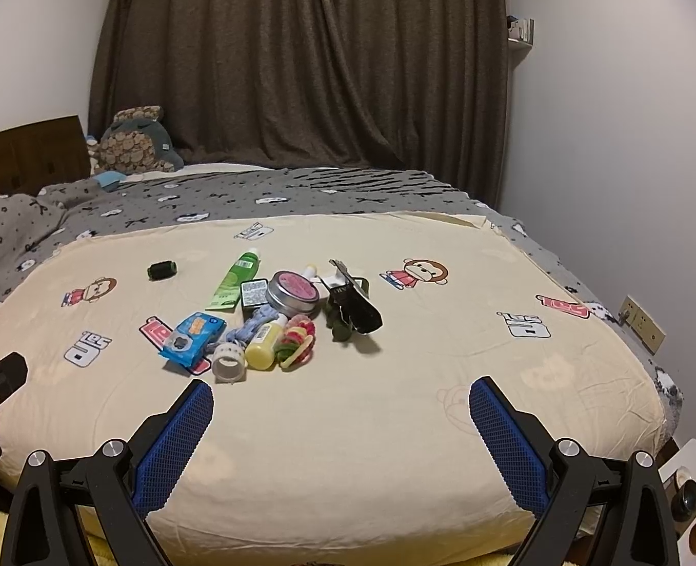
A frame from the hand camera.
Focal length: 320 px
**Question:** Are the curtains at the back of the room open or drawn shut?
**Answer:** The curtains are drawn shut.

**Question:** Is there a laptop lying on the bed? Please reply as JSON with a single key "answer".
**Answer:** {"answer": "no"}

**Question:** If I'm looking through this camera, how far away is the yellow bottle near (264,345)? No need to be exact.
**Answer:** 313 mm

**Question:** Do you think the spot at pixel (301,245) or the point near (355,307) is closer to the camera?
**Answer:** the point near (355,307)

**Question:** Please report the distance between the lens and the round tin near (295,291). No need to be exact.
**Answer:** 388 mm

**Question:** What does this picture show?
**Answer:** It shows a bedroom where a robot's gripper reaches over a bed covered with a cream sheet with cartoon monkeys, on which a small pile of items such as a tin, a blue packet and a green tube is lying.

